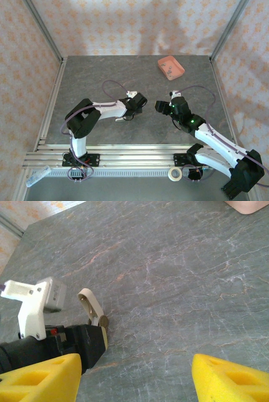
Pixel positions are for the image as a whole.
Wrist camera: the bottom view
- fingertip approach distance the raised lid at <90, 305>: 171 millimetres
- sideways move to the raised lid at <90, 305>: 75 millimetres to the left
